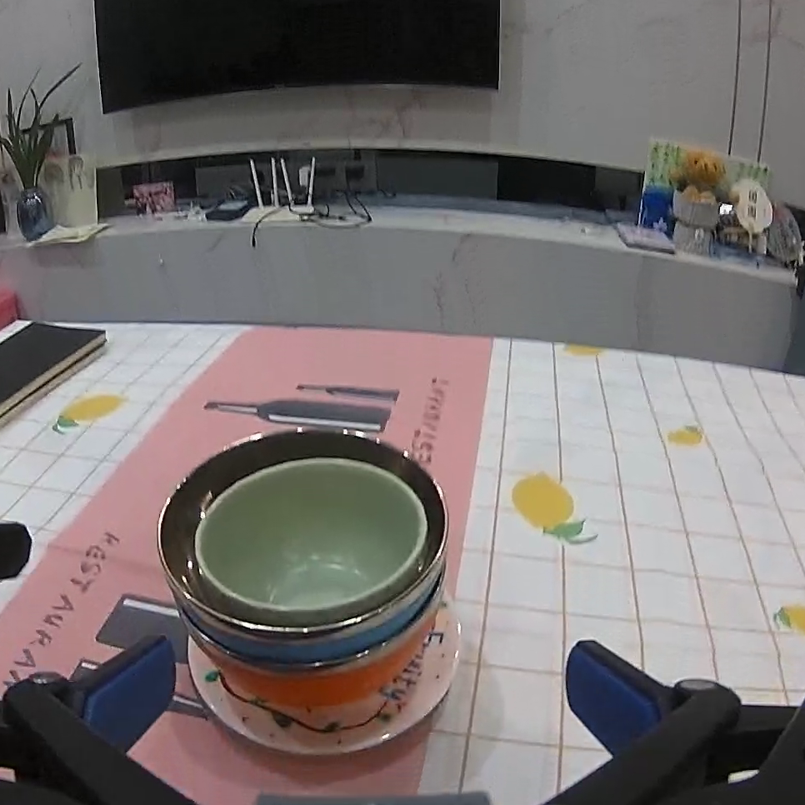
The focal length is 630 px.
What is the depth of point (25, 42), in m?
1.471
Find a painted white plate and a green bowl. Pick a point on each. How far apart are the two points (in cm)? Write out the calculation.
Painted white plate: at (338, 729), depth ≈ 28.6 cm
Green bowl: at (306, 541), depth ≈ 29.3 cm
Gap in the image plane ≈ 9.2 cm
Depth gap = 29.3 - 28.6 = 0.7 cm
Distance = √(gap in the image plane² + depth gap²) = √(9.2² + 0.7²) = 9.2 cm
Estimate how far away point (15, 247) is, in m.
1.740
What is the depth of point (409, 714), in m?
0.292
